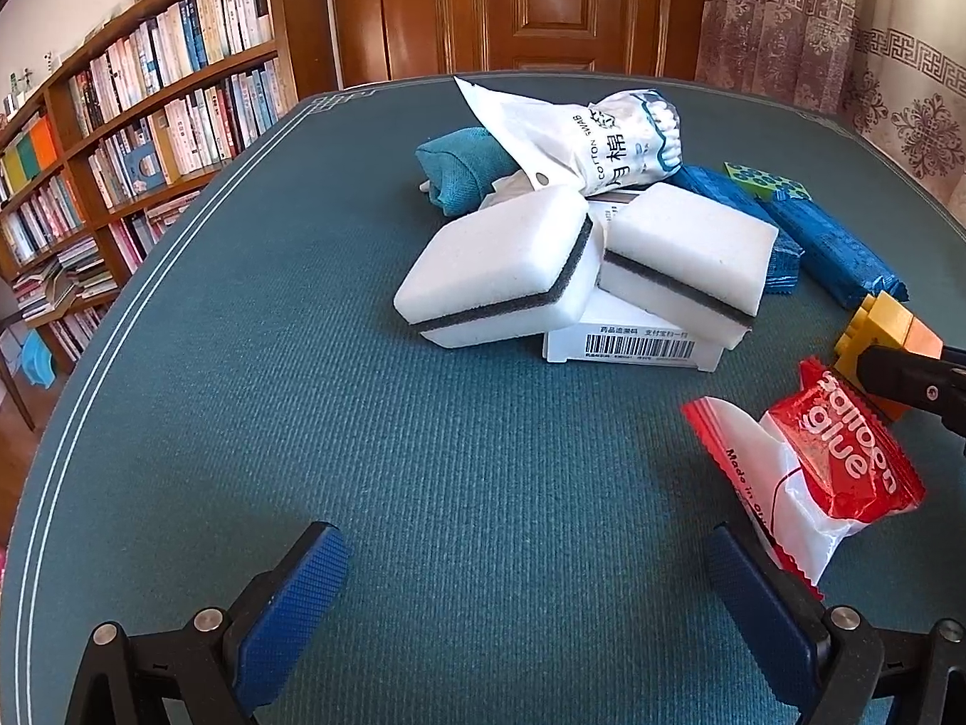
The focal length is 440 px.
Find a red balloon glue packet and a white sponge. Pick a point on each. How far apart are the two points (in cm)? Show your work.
Red balloon glue packet: pixel (816, 470), depth ≈ 10.3 cm
White sponge: pixel (512, 268), depth ≈ 11.5 cm
Gap in the image plane ≈ 10.2 cm
Depth gap = 11.5 - 10.3 = 1.2 cm
Straight-line distance = √(gap in the image plane² + depth gap²) = √(10.2² + 1.2²) = 10.3 cm
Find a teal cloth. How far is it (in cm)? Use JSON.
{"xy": [460, 162], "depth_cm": 17.9}
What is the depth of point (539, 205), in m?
0.12
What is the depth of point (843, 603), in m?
0.10
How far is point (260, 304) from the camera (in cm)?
17.7
